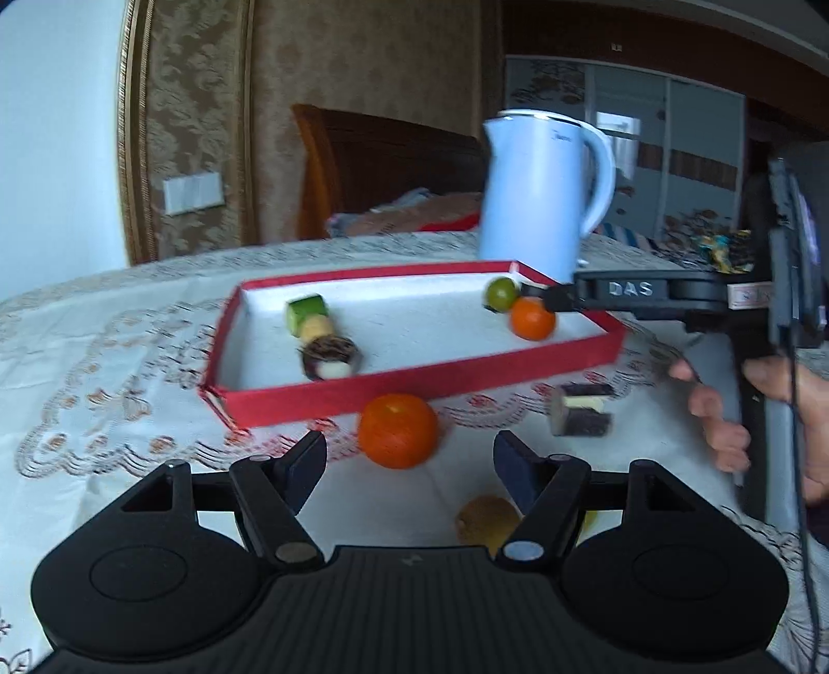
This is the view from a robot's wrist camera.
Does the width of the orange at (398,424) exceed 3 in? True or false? False.
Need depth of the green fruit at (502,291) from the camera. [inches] 14.6 in.
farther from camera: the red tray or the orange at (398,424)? The red tray.
